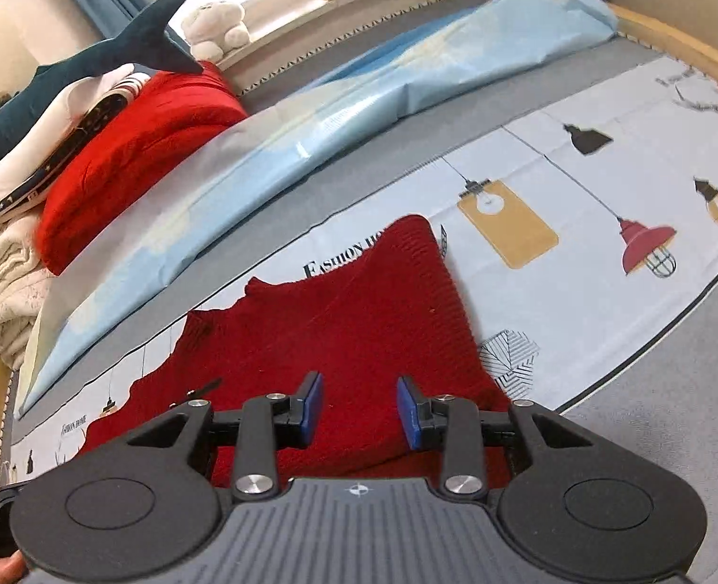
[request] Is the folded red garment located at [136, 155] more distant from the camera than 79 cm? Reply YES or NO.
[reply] NO.
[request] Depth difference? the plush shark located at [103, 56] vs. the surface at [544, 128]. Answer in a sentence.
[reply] The range offset of the plush shark located at [103, 56] beyond the surface at [544, 128] is 17.5 cm.
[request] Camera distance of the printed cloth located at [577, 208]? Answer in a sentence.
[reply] The camera depth at the printed cloth located at [577, 208] is 30.5 cm.
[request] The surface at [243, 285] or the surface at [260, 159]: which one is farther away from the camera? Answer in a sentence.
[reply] Given the surface at [243, 285] and the surface at [260, 159], the farther one from the lens is the surface at [260, 159].
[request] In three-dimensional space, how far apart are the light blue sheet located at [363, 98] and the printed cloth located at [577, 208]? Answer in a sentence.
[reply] The segment joining the light blue sheet located at [363, 98] and the printed cloth located at [577, 208] has a length of 40.8 cm.
